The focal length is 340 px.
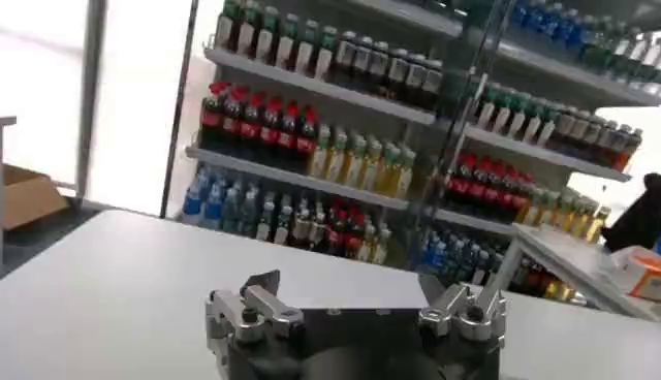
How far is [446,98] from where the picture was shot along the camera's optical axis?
127.5 centimetres

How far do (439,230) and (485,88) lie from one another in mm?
655

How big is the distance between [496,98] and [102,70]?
1843mm

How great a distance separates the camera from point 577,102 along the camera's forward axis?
169.1cm

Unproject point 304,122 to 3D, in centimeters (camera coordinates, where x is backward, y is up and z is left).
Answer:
(-128.5, 27.1, 10.3)

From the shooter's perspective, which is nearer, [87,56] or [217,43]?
[217,43]

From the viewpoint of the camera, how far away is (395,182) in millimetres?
1375

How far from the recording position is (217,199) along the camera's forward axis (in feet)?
4.260

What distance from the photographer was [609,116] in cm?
179.1

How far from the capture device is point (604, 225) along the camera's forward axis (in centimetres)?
152.1

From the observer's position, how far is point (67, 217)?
1.781 m

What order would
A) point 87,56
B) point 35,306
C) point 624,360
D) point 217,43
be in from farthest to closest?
point 87,56 > point 217,43 > point 624,360 > point 35,306

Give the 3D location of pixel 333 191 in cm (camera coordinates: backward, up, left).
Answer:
(-132.6, 1.1, -0.6)

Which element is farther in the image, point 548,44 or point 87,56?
point 87,56

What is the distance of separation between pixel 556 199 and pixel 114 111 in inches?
85.16

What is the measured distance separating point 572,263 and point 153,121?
191.1cm

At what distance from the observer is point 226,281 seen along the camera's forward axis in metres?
0.459

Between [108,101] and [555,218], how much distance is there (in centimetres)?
221.0

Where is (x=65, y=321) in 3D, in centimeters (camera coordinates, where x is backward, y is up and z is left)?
(-32.7, -12.3, 25.8)

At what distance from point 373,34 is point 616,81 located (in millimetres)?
1045

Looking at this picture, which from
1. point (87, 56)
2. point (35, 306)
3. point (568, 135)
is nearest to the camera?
point (35, 306)

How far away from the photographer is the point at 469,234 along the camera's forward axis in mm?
1627

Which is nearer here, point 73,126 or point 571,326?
point 571,326
